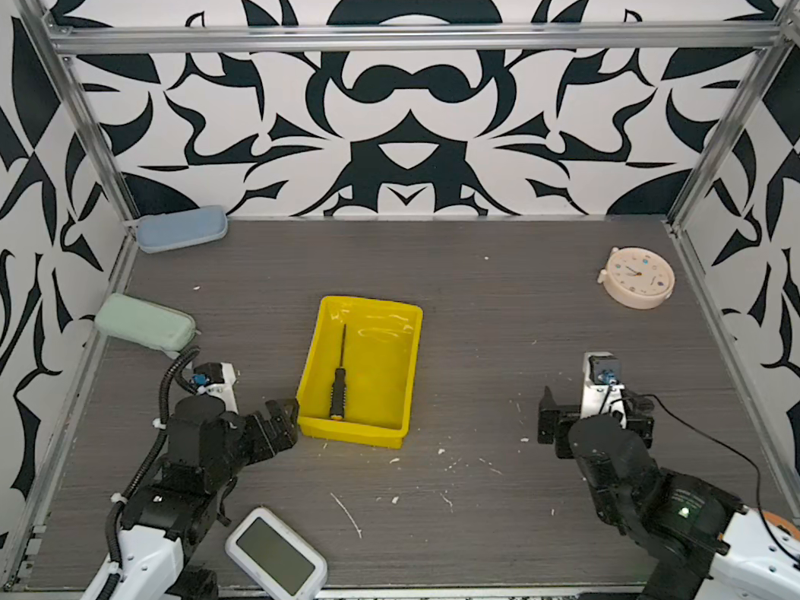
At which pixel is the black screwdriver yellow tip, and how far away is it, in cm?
(339, 393), 94.5 cm
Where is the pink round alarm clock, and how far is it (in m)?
(637, 278), 1.101 m
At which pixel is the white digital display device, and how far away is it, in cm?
(266, 546), 78.1 cm
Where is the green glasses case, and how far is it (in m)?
(151, 323), 1.039 m
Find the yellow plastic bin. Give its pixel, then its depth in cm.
(382, 347), 103.9 cm
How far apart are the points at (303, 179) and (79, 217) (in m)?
0.432
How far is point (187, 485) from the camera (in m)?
0.645
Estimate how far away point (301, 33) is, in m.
0.973
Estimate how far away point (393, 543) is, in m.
0.828
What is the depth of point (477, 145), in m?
1.145
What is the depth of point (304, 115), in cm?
108.9
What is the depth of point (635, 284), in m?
1.097
